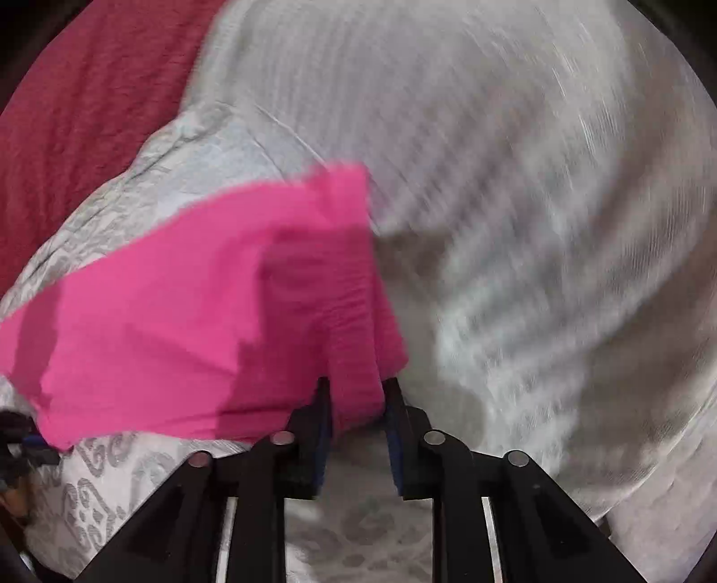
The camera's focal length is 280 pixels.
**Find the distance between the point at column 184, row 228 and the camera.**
I'd say 15.9cm.

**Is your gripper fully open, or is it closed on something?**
It is closed on something, with its two jaws drawn in close together.

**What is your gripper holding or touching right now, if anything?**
A piece of pink fabric

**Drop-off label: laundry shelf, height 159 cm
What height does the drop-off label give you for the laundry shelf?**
The label gives a height of 159 cm for the laundry shelf.

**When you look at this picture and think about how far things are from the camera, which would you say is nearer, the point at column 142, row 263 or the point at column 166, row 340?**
It looks like the point at column 166, row 340 is nearer.

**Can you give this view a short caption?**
Robot gripper handling cloth over bedding

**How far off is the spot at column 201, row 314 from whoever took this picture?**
Its depth is about 13.2cm.

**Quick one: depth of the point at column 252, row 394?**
About 11.8cm.

